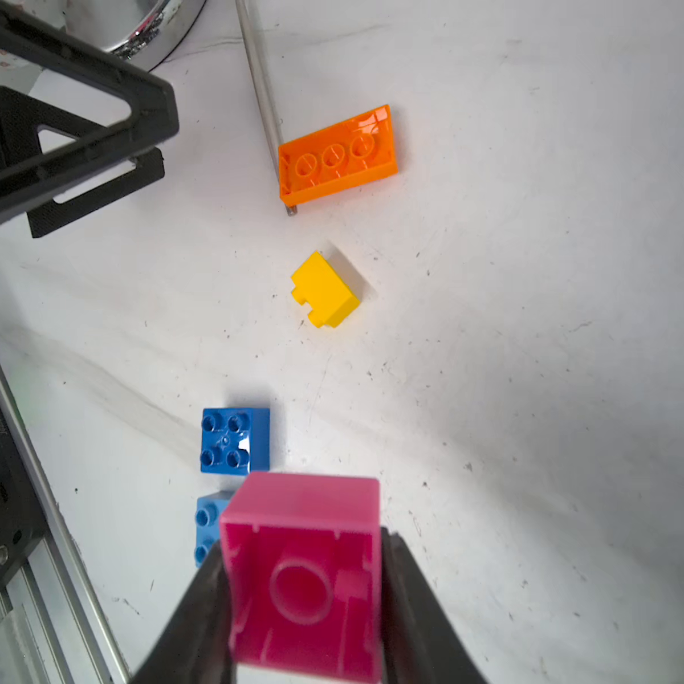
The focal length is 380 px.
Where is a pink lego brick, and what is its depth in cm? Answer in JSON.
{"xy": [301, 568], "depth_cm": 8.2}
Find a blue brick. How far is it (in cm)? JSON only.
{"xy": [235, 441], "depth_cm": 19.5}
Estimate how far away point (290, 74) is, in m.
0.241
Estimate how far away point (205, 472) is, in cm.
19.8
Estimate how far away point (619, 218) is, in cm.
15.8
